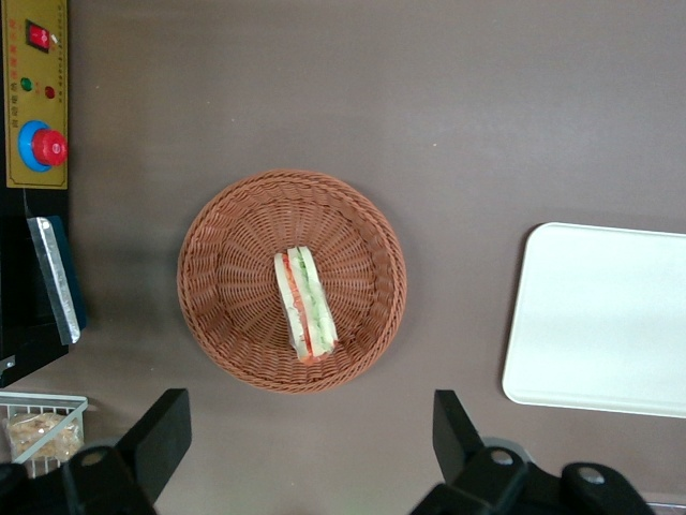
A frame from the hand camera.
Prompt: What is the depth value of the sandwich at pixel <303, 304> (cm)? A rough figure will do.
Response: 50

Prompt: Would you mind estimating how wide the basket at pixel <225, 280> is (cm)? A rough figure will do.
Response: 29

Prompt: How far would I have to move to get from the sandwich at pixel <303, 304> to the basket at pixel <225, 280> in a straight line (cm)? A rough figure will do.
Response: 14

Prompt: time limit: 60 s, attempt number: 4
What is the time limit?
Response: The time limit is 60 s.

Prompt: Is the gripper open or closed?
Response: It's open

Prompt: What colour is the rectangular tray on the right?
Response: White

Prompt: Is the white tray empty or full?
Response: It's empty

